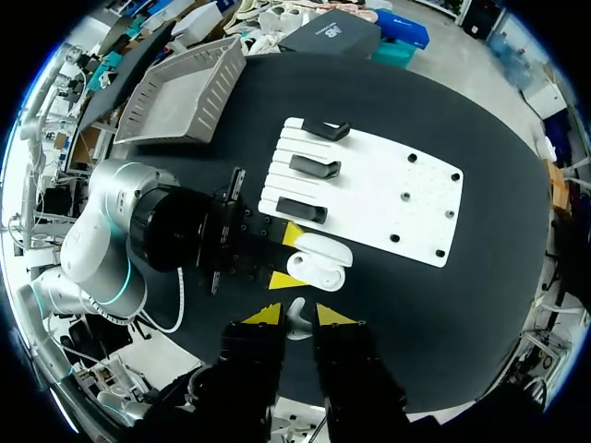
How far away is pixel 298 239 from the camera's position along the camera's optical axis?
0.15 m

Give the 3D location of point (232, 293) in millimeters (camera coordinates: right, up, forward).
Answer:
(-116, -107, 311)

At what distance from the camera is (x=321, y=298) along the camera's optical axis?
0.28 meters

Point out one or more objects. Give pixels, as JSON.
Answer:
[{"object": "earbud", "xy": [295, 318]}]

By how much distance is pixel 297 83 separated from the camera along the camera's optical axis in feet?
0.90

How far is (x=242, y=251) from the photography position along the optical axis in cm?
17.7

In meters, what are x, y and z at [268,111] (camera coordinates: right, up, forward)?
(-0.054, 0.208, 0.287)

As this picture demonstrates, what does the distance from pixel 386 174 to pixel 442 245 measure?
0.447 ft

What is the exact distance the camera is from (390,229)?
250 millimetres

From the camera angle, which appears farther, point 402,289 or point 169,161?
point 169,161

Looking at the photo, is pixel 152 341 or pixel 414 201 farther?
pixel 152 341

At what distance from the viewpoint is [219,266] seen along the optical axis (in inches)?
6.97

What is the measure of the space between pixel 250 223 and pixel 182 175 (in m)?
0.26

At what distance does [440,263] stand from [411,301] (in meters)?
0.07

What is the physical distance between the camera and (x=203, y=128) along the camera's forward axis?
275 millimetres

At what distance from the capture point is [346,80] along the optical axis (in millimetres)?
258

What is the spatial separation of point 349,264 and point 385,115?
0.830ft

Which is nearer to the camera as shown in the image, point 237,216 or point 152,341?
point 237,216
